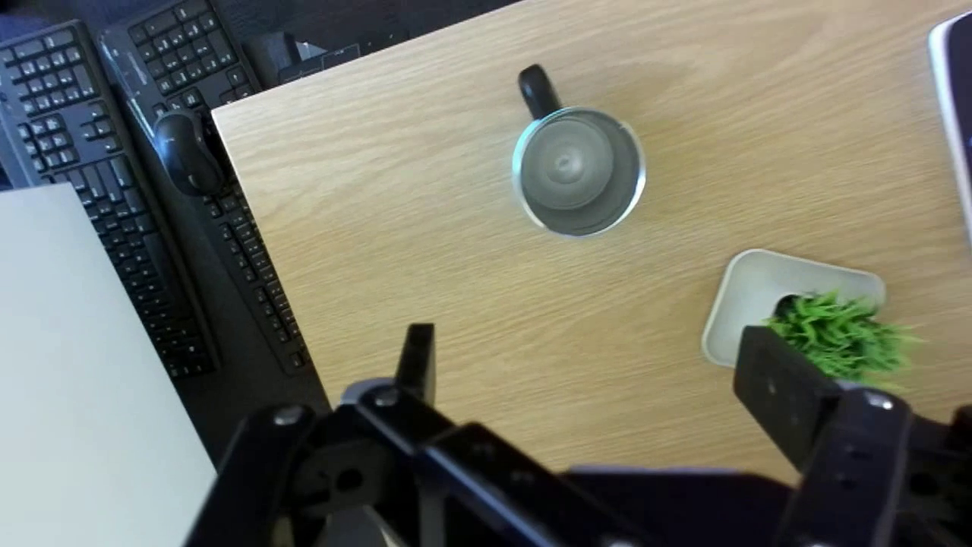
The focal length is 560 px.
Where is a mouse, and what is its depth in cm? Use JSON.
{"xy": [187, 156], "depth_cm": 61.4}
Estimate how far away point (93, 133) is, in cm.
65.3
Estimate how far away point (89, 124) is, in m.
0.651
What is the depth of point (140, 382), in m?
0.601
